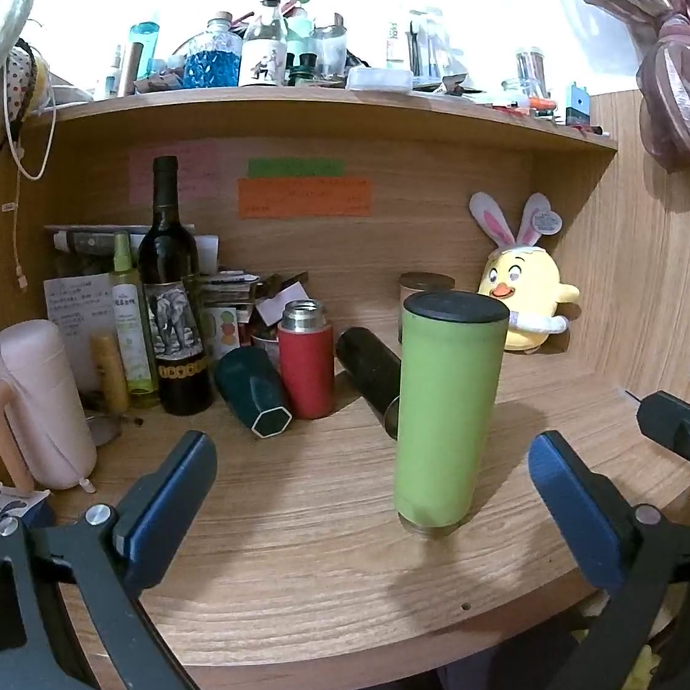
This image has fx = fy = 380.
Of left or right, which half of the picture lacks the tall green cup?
left
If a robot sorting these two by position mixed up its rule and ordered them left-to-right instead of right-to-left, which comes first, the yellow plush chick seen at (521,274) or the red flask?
the red flask
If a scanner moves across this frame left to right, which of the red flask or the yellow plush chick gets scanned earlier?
the red flask
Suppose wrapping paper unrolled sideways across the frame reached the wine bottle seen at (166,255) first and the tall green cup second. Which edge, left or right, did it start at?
left
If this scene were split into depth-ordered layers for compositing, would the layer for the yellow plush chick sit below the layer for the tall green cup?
yes
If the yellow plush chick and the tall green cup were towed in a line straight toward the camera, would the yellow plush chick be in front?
no
